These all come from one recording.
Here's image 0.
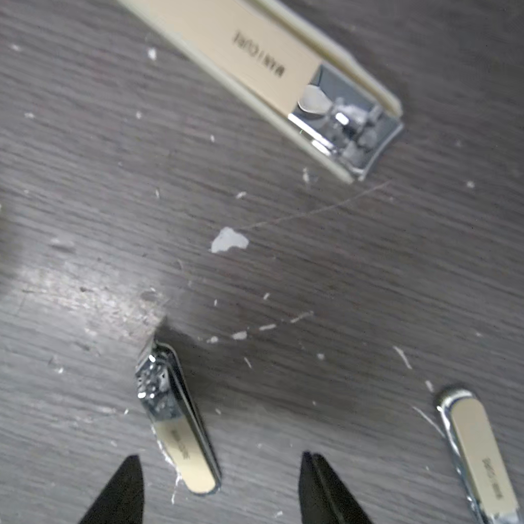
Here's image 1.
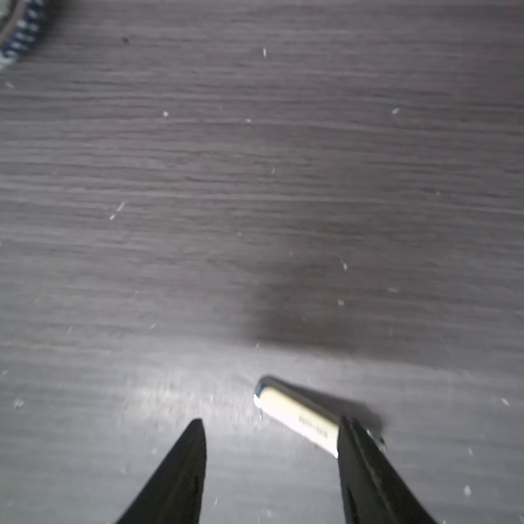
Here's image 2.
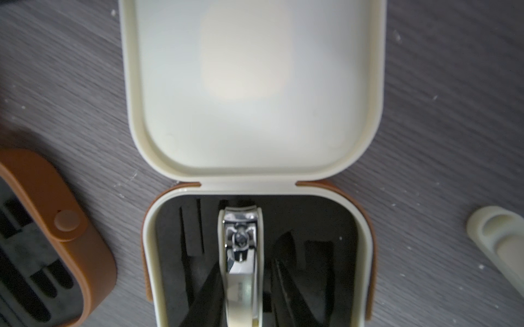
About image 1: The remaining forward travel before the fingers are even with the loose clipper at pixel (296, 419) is 2.2 cm.
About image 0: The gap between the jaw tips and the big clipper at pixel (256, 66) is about 9.6 cm.
